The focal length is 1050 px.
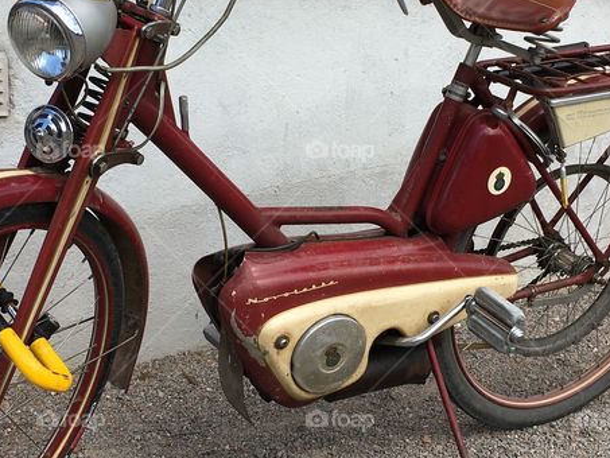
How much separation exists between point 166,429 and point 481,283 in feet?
3.39

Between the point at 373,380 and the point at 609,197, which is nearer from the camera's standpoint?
the point at 373,380

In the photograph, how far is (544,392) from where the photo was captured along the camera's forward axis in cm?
317

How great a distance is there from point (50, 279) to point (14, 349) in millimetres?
179

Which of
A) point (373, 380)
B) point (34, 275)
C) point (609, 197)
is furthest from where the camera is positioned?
point (609, 197)

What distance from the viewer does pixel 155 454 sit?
289 cm

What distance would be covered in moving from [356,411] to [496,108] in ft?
3.31

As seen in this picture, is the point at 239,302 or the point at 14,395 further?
the point at 14,395

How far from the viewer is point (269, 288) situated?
7.72ft

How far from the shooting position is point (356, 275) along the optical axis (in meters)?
2.45

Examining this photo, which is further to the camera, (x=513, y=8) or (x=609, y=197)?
(x=609, y=197)

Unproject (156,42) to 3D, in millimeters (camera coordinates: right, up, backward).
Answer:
(-306, 386, -2180)

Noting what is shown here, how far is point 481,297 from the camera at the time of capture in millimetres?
2619

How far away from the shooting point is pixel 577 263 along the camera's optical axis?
2993mm

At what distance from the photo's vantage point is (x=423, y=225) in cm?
271

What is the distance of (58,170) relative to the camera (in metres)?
2.20

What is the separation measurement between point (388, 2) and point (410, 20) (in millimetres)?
119

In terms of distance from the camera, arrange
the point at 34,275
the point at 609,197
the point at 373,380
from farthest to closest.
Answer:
1. the point at 609,197
2. the point at 373,380
3. the point at 34,275

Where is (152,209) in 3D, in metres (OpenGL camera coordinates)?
(-0.48, 0.06, -3.29)

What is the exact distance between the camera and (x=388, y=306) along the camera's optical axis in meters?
2.48

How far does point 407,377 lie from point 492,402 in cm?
37

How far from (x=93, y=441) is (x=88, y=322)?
0.44 meters

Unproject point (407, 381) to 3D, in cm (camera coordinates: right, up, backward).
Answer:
(26, -39, -265)
